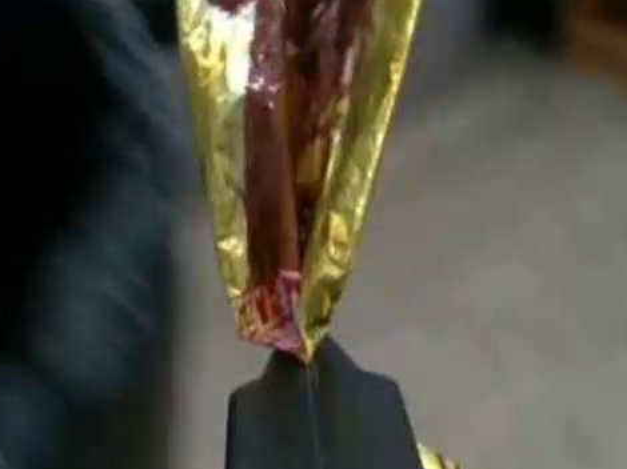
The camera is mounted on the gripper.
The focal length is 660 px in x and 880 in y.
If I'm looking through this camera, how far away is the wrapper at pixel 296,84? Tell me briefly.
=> It's roughly 11.8 cm from the lens.
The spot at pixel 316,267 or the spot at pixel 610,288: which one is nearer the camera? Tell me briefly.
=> The spot at pixel 316,267 is nearer the lens.
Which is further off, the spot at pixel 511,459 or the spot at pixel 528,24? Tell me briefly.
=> That's the spot at pixel 528,24.
